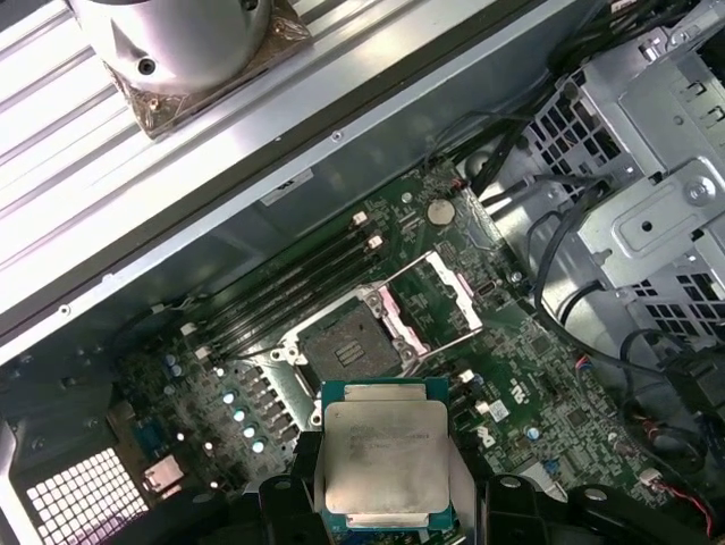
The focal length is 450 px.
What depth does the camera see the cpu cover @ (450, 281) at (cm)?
~29 centimetres
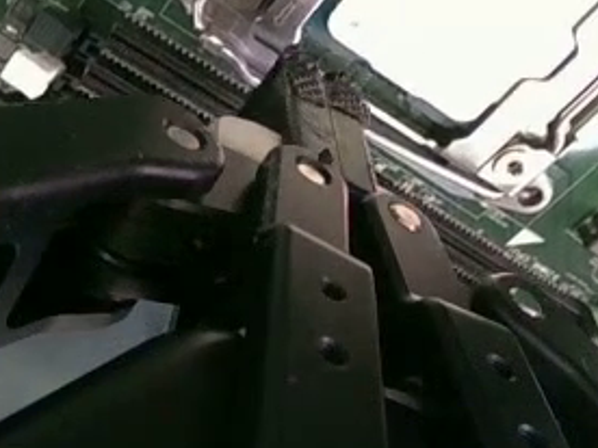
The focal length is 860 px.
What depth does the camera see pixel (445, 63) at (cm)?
~17 centimetres
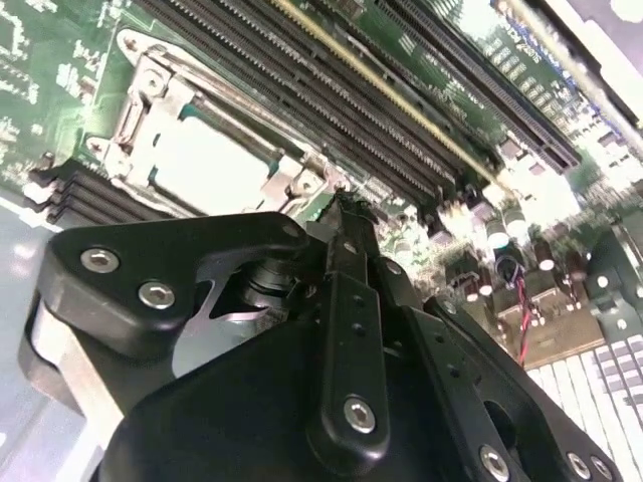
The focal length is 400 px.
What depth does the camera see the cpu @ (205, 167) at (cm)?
~16 centimetres
